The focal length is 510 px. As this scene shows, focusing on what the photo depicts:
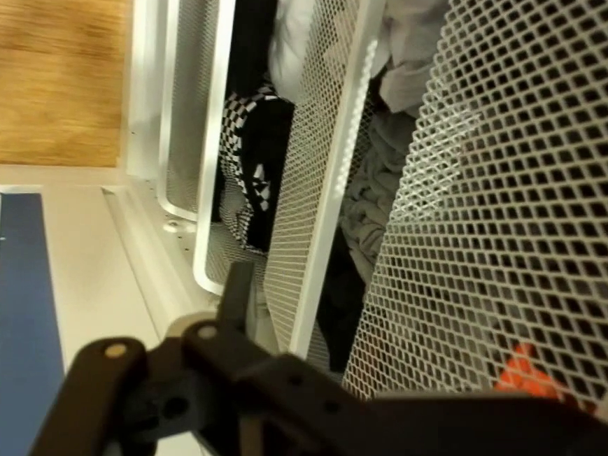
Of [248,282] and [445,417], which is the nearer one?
[445,417]

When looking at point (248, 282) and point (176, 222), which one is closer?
point (248, 282)

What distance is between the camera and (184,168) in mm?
630

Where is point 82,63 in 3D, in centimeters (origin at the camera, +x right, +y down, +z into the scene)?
(-33.8, -25.2, 77.5)

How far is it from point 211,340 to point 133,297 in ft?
1.521

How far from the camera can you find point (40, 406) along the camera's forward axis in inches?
16.09

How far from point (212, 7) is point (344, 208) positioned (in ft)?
1.094

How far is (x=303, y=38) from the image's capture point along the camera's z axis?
0.423 metres

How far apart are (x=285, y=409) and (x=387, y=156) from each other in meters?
0.354

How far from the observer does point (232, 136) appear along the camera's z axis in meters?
0.488

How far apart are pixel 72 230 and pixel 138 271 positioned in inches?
5.40

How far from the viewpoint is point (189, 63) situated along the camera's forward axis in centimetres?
59.3

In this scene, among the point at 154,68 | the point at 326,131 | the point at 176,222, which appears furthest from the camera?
the point at 154,68

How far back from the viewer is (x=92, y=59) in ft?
2.554

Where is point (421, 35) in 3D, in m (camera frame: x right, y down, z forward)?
(0.064, -0.105, 0.279)

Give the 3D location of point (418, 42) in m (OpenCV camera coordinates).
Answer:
(0.063, -0.102, 0.282)

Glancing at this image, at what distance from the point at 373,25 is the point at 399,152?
0.556ft

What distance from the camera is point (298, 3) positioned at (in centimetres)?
41.4

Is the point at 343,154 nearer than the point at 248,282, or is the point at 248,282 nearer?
the point at 248,282

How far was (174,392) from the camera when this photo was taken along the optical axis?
0.370ft

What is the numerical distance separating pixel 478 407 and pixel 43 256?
0.610 meters

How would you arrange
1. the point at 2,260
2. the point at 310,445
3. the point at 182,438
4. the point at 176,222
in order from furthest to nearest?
the point at 176,222 > the point at 2,260 > the point at 182,438 > the point at 310,445

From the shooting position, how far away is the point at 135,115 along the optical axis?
76.1cm
